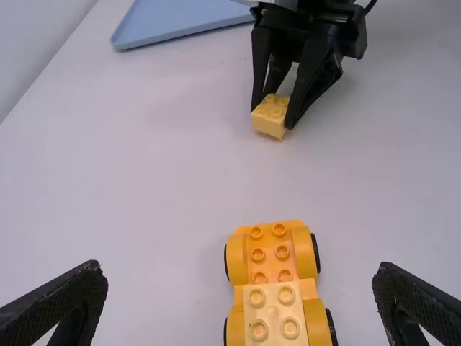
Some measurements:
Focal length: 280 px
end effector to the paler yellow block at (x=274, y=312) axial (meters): 0.031
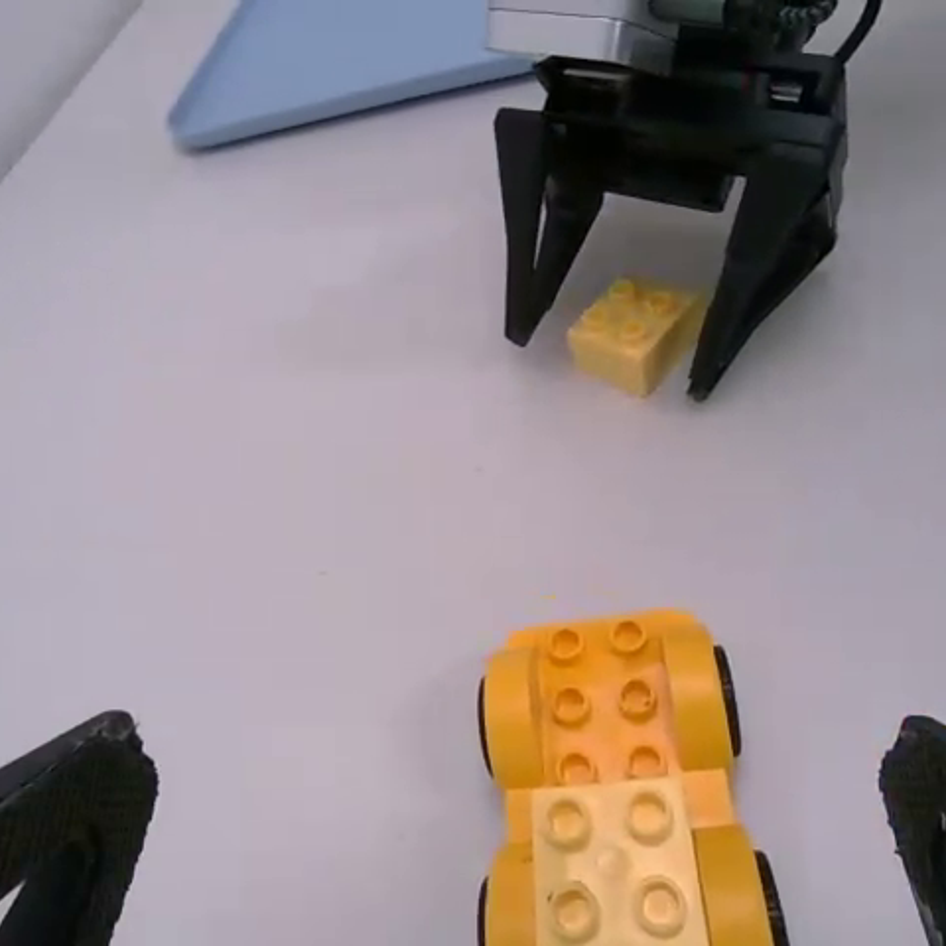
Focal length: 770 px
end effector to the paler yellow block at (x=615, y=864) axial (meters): 0.030
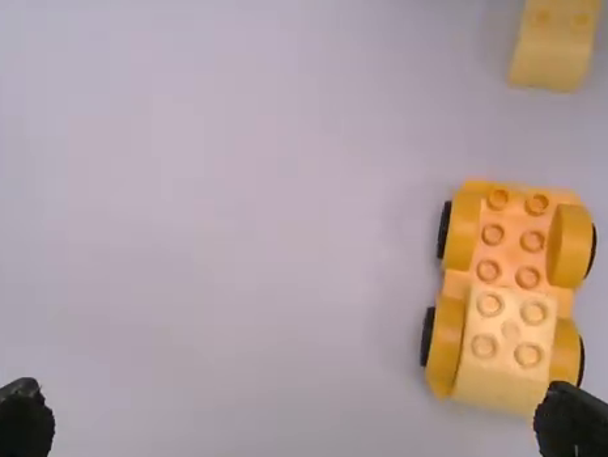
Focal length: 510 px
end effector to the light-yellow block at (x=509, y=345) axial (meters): 0.083
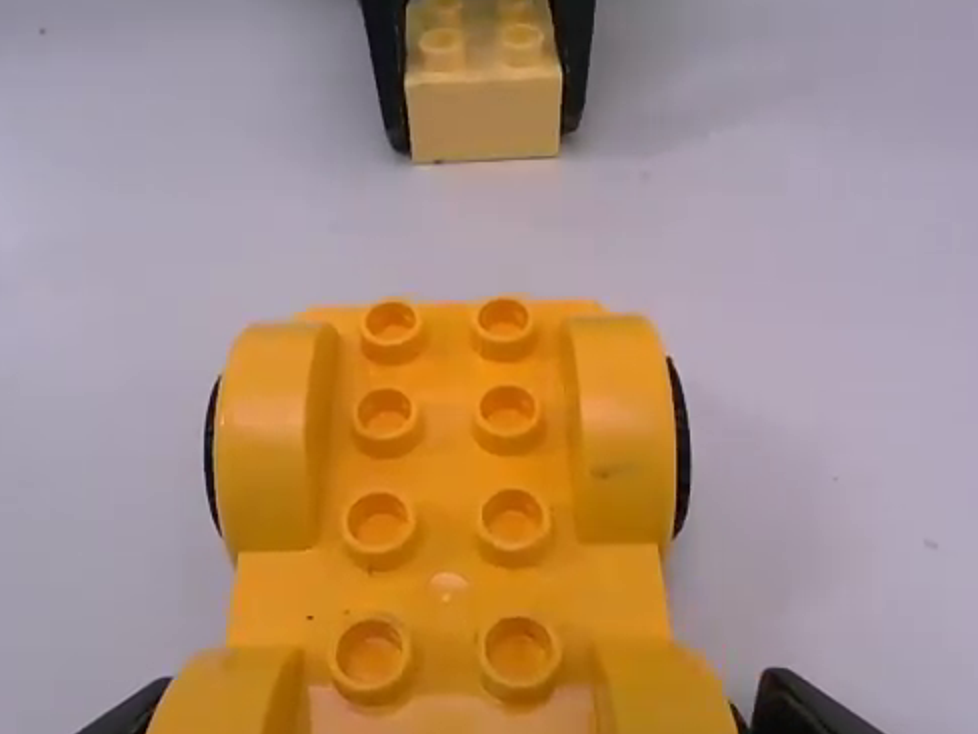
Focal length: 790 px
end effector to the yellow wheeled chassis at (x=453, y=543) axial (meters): 0.009
